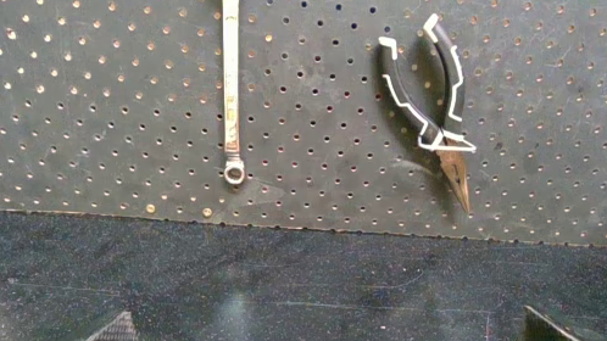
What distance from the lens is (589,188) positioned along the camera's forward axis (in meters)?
0.353

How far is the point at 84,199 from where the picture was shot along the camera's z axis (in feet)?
1.220

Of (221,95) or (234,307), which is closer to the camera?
(234,307)

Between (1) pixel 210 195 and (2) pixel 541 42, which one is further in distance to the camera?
(1) pixel 210 195

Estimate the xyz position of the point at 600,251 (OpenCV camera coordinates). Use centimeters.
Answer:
(29.9, 8.1, 37.9)

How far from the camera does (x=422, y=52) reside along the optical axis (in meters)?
0.313

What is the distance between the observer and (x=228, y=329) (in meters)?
0.275

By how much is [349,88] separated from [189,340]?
8.83 inches

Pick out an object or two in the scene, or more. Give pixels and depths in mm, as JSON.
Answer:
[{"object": "pliers", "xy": [454, 82], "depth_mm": 311}, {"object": "wrench", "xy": [229, 77], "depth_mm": 322}]

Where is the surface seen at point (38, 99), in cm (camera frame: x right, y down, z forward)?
(-21.8, -5.8, 33.4)

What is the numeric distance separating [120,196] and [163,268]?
0.296ft

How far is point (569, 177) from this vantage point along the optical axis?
0.349 meters

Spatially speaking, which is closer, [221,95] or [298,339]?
[298,339]

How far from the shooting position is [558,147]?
1.112ft

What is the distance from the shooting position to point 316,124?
1.111ft

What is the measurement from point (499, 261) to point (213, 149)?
282 mm

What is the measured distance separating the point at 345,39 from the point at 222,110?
116mm

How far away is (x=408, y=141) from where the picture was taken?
1.125 feet
